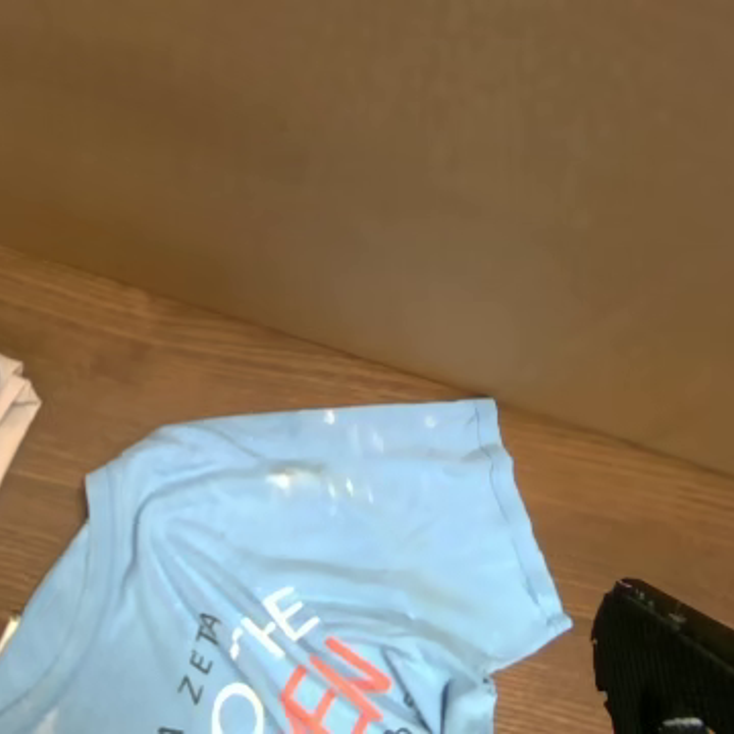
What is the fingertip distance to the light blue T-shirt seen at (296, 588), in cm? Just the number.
36.5
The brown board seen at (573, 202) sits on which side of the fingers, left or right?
right
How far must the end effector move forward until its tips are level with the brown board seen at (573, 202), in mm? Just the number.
279
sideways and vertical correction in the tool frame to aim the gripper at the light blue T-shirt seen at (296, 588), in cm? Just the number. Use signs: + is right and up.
(0.5, -25.4)
